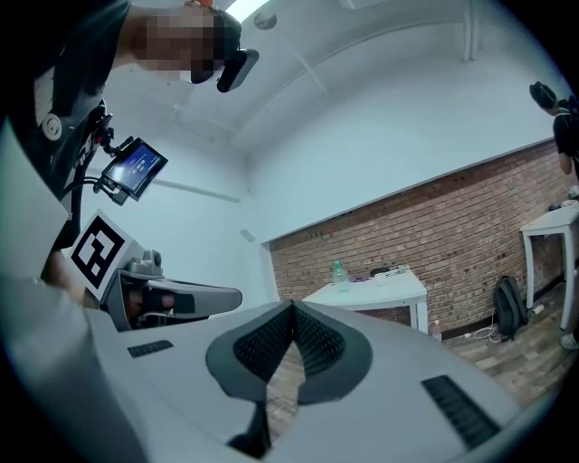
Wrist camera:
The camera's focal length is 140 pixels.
Which is farther from the spot the photo was taken from, the white table at (371, 290) or the surface at (332, 213)? -> The surface at (332, 213).
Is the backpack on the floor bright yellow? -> No, the backpack on the floor is dark, not yellow.
From where this photo was taken, how far away is the surface at (395, 189)? -> About 0.97 metres.
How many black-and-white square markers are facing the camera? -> Just one
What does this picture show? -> A fisheye view past a gripper's jaws shows a room with white walls, a brick-patterned section, white tables, and a person on the left holding another device with a marker on it.
Can you tell if the surface at (237, 193) is closer to the camera than the surface at (213, 174)? Answer yes or no. -> No.
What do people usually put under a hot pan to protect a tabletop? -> A trivet or heat mat
Measure how far the surface at (332, 213) and the surface at (187, 200) are from each other. -> About 1.66 metres.
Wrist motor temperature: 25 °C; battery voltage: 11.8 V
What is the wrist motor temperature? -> 25 °C
